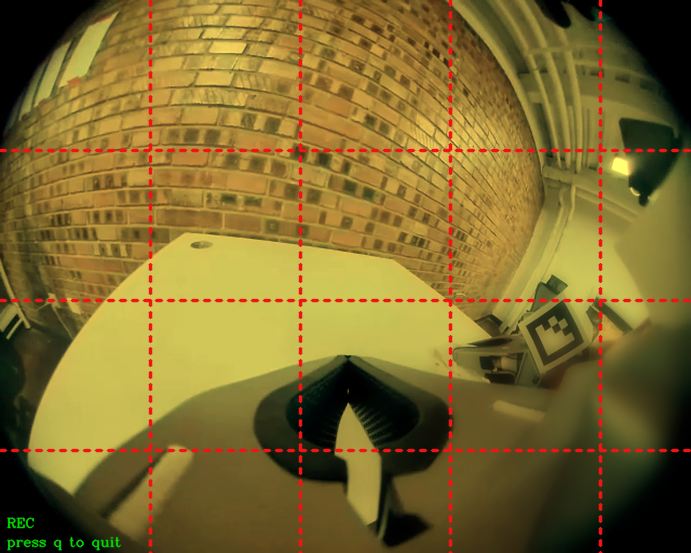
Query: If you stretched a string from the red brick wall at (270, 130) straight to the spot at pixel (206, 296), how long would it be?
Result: 463 mm
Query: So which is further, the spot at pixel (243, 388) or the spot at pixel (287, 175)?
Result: the spot at pixel (287, 175)
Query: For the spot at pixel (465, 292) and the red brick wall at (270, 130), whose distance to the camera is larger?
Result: the spot at pixel (465, 292)
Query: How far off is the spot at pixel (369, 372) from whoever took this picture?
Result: 82 mm
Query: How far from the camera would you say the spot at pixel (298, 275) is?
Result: 355 mm
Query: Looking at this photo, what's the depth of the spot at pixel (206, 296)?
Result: 210 mm
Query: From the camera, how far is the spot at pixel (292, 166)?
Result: 422 mm
